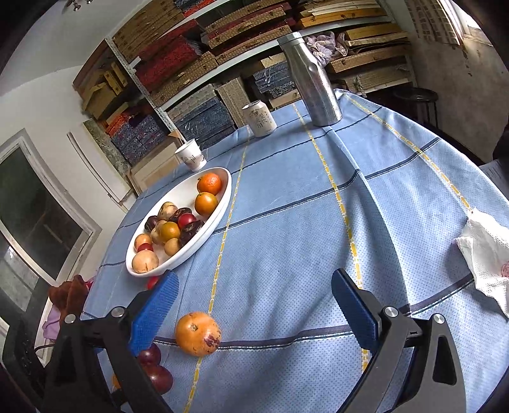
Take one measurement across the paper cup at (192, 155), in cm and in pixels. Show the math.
Actual size ~ 6.5 cm
Edge pixels: (182, 163), (201, 150)
Size in pixels = sqrt((201 - 182)**2 + (163 - 150)**2) = 23 px
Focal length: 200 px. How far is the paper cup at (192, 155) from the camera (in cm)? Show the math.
Distance from the camera = focal length * actual size / size in pixels = 200 * 6.5 / 23 = 56.5 cm
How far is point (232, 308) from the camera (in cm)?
18.4
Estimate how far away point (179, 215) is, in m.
0.323
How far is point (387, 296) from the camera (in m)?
0.113
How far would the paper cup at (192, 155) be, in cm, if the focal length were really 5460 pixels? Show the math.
Distance from the camera = focal length * actual size / size in pixels = 5460 * 6.5 / 23 = 1543.0 cm
